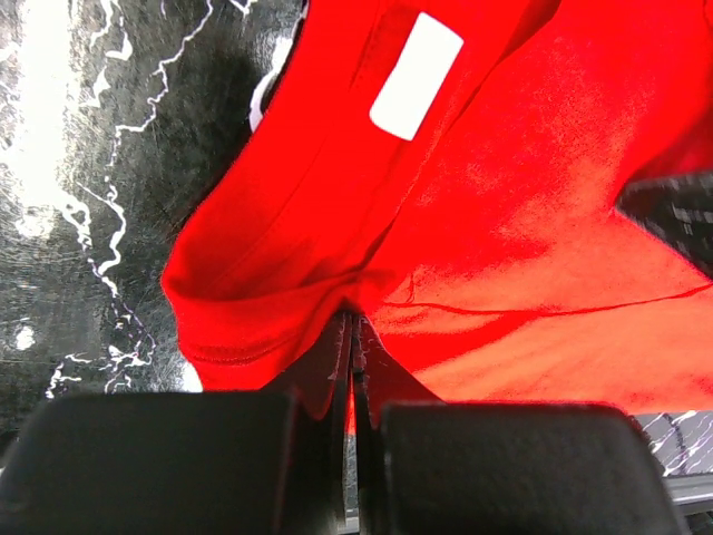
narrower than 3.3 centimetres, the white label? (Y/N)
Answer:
Y
